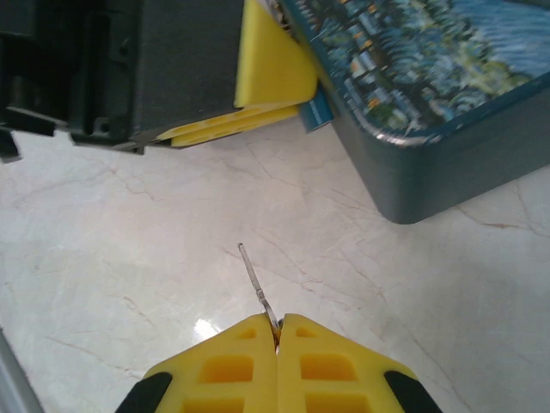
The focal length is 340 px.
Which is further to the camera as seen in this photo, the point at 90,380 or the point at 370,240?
the point at 90,380

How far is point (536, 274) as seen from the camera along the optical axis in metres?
0.131

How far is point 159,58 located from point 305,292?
0.121m

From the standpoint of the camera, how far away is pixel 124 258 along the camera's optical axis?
8.95 inches

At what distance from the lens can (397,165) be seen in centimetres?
9.6

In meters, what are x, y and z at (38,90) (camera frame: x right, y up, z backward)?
(-0.068, 0.034, -0.098)

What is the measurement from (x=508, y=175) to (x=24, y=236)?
341 mm

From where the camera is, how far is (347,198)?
172 mm

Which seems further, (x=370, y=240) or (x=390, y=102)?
(x=370, y=240)

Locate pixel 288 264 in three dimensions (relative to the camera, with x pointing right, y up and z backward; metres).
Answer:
(0.009, -0.030, -0.176)

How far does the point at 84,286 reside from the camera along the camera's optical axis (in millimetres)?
236

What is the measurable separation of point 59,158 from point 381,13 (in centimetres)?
29.3

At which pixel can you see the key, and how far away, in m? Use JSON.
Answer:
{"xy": [258, 288], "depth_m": 0.175}

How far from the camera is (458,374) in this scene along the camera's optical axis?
13.3cm

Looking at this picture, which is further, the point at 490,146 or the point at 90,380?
the point at 90,380

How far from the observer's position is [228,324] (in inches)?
7.13

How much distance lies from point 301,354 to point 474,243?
10.9cm

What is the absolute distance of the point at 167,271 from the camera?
20.9 centimetres
